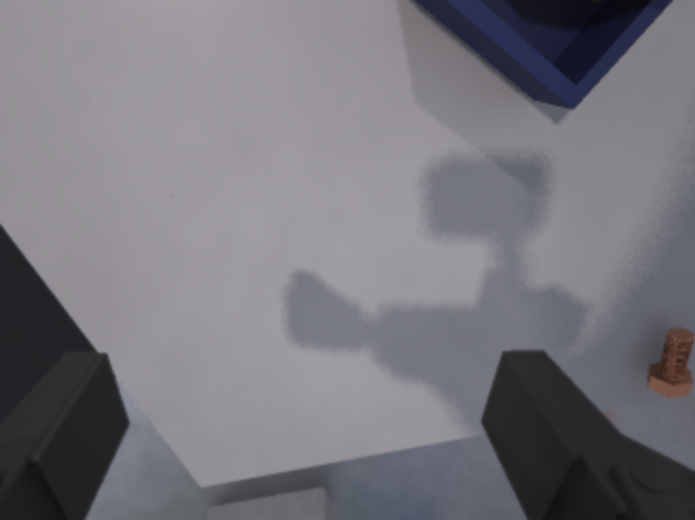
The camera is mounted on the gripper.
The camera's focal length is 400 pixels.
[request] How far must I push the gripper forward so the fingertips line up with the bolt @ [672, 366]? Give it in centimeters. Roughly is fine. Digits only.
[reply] 11
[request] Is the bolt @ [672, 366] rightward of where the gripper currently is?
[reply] Yes.
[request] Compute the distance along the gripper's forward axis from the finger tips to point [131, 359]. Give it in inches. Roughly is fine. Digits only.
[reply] 5
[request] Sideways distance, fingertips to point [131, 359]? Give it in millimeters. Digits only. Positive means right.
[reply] -112
